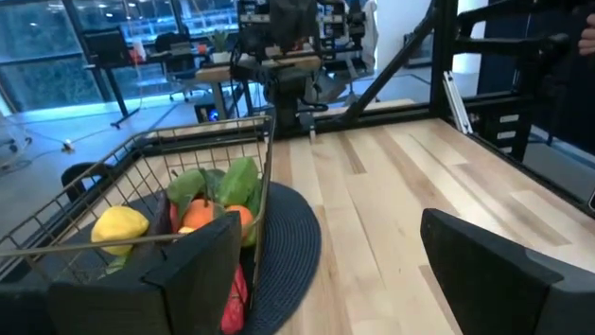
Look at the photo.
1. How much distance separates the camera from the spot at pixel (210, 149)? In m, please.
0.725 metres from the camera.
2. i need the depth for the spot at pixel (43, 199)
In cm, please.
It's about 253.0 centimetres away.
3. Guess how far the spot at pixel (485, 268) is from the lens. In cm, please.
Somewhere near 7.2 centimetres.
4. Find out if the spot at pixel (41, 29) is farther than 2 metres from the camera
yep
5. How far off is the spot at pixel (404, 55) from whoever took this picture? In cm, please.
It's 68.0 centimetres away.
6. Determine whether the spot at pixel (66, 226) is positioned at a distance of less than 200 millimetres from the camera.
nope
